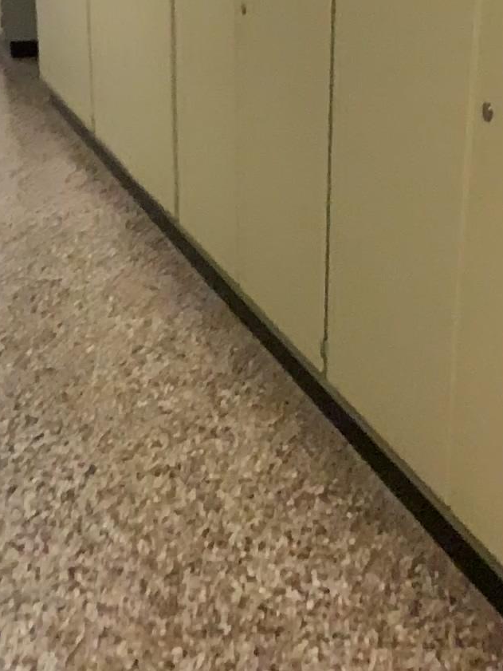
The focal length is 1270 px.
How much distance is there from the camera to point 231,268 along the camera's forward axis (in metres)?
3.66

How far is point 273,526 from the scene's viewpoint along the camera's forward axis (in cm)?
275

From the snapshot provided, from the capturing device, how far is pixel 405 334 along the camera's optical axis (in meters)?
2.59

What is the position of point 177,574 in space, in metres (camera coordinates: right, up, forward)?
(-0.15, -0.48, 2.59)

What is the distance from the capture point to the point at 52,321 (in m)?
3.76

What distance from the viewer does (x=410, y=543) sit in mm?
2674

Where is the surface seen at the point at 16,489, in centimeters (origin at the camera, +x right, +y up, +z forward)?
(-54, -35, 289)

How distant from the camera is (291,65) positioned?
9.69 ft

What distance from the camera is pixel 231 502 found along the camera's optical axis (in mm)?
2839

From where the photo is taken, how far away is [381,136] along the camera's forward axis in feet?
8.48

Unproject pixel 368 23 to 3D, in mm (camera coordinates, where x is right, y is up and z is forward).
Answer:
(238, 632, 2553)

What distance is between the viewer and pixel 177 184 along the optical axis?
4.01 m
